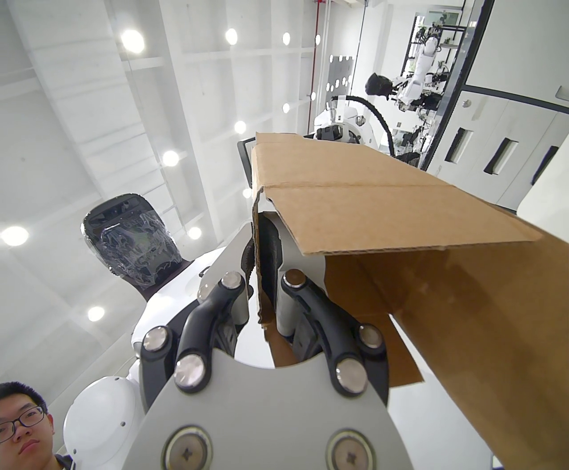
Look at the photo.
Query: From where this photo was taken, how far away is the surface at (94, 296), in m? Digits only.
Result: 3.23
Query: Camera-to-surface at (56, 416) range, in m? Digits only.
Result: 2.96
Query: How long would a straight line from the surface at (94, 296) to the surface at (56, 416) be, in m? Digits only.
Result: 2.01
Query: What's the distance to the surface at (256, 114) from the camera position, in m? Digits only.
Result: 5.43
